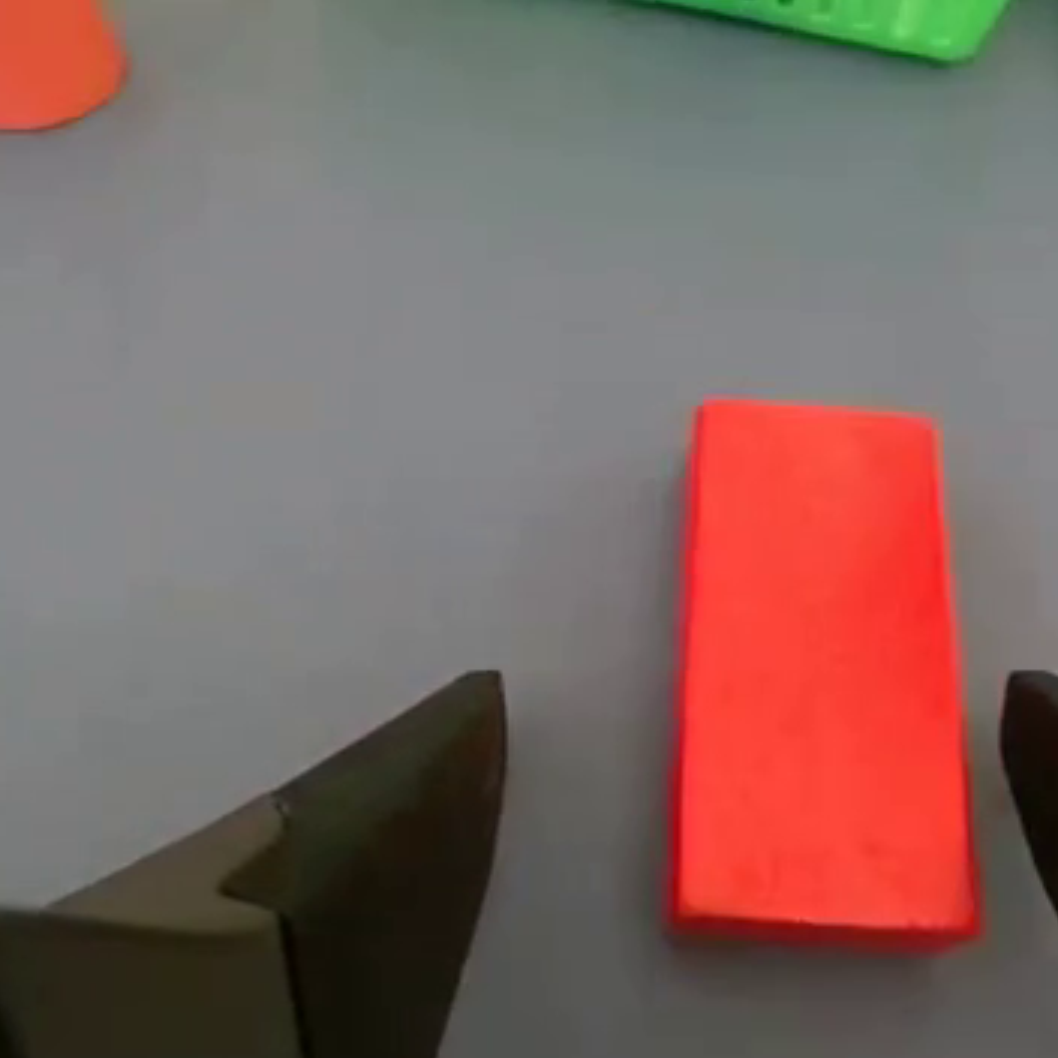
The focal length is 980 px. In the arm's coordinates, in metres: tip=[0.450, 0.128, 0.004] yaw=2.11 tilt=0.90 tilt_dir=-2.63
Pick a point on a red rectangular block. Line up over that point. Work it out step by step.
Red rectangular block: at (816, 674)
Where the gripper would land: (751, 711)
Offset right in the image ≈ 0.006 m
Offset up in the image ≈ 0.000 m
Image right, in the arm's axes = (cos(yaw), sin(yaw)) = (cos(2.11), sin(2.11)) = (-0.513, 0.858)
Image up, in the arm's axes = (-sin(yaw), cos(yaw)) = (-0.858, -0.513)
Move = offset right × image right + offset up × image up = 0.006 × (-0.513, 0.858) + 0.000 × (-0.858, -0.513) = (-0.003, 0.005) m
Target = tip + move = (0.450, 0.128) + (-0.003, 0.005) = (0.447, 0.133) m
Length of the move = √((-0.003)² + 0.005²) = 0.006 m
Already lined up (within 0.02 m)? 0.006 < 0.02, so yes
